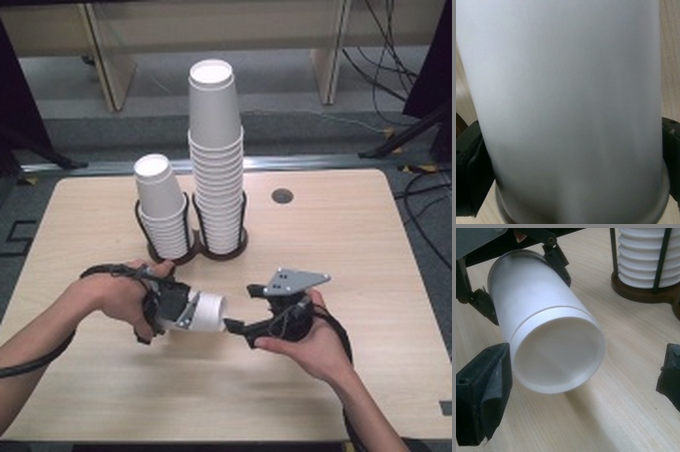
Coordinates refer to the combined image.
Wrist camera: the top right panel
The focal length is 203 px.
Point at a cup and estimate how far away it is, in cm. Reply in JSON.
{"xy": [564, 107], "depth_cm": 4.7}
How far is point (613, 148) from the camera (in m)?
0.051
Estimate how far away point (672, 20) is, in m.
0.109
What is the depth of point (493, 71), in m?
0.048
